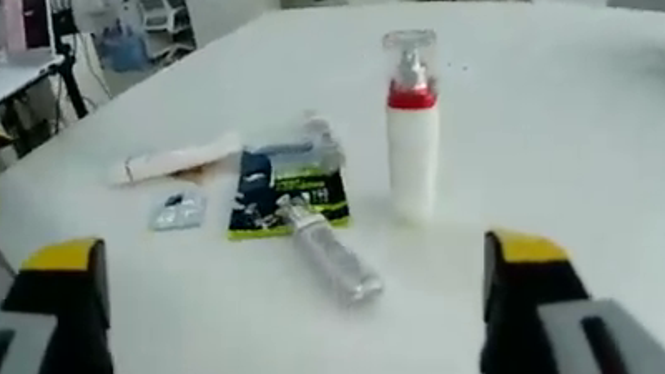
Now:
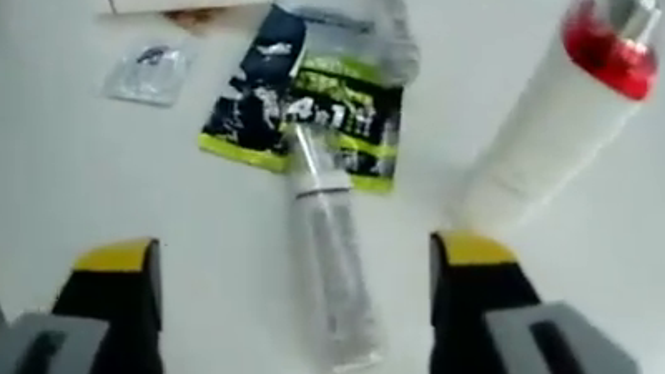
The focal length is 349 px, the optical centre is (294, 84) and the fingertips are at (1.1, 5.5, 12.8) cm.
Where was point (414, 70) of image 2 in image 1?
[342, 158]
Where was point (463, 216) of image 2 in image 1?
[400, 217]
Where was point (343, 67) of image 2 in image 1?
[300, 172]
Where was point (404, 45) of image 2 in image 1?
[332, 146]
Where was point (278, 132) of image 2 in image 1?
[275, 215]
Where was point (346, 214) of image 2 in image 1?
[326, 231]
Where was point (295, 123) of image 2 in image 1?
[282, 207]
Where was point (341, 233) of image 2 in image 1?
[327, 238]
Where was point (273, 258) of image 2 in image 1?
[297, 276]
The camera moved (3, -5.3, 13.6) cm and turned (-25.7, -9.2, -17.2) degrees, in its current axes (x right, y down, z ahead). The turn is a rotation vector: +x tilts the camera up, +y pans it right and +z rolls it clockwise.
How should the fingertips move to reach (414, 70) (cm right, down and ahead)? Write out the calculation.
Match in image 1: (342, 158)
Lens distortion: too large to triangulate
Depth ≈ 21.3 cm
Right of the camera ≈ 7.7 cm
Down from the camera ≈ -0.9 cm
Offset = (right, down, depth) - fingertips = (7.7, -0.9, 21.3) - (1.1, 5.5, 12.8) = (6.6, -6.4, 8.5) cm
Between the fingers? no
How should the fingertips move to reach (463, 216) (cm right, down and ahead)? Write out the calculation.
Match in image 1: (400, 217)
Lens distortion: large, but it mostly cancels out here
With the camera's turn undone = (400, 217) rotated by (25.7, 9.2, 17.2) degrees = (432, 92)
Parallax in y = 92 - 216 = -124 px
Pixels from centre = 92 - 84 = 8 px
Depth = (focal length × move down - pixels from centre × move ahead) / parallax = (349 × (-5.3) - 8 × 13.6) / (-124) = (-1849.7 - 108.8) / (-124) = -1958.5 / (-124) = 15.8 cm
Right of the camera ≈ 8.8 cm
Down from the camera ≈ 7.0 cm
Offset = (right, down, depth) - fingertips = (8.8, 7.0, 15.8) - (1.1, 5.5, 12.8) = (7.7, 1.5, 3.0) cm
Between the fingers? no
